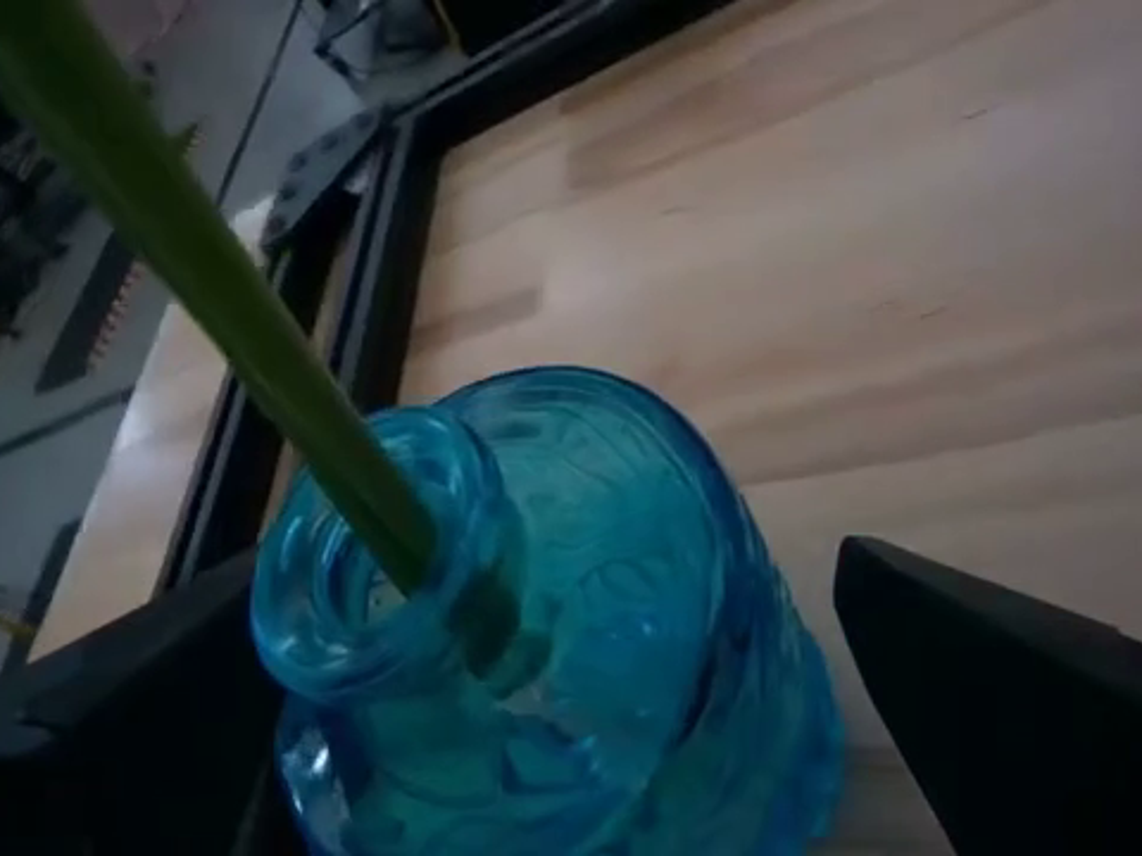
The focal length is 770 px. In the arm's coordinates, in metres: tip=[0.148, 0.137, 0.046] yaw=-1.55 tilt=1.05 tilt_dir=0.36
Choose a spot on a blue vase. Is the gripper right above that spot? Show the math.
Blue vase: at (526, 643)
Where the gripper would land: (578, 569)
Error right in the image: about 0.002 m
Error up in the image: about -0.018 m
Image right, in the arm's axes = (cos(yaw), sin(yaw)) = (cos(-1.55), sin(-1.55)) = (0.021, -1.000)
Image up, in the arm's axes = (-sin(yaw), cos(yaw)) = (1.000, 0.021)
Move = error right * image right + error up * image up = 0.002 * (0.021, -1.000) + (-0.018) * (1.000, 0.021) = (-0.018, -0.002) m
New position = tip + move = (0.148, 0.137) + (-0.018, -0.002) = (0.130, 0.135) m
Distance to move = sqrt((-0.018)^2 + (-0.002)^2) = 0.018 m
Lined up (within 0.02 m)? 0.018 < 0.02, so yes
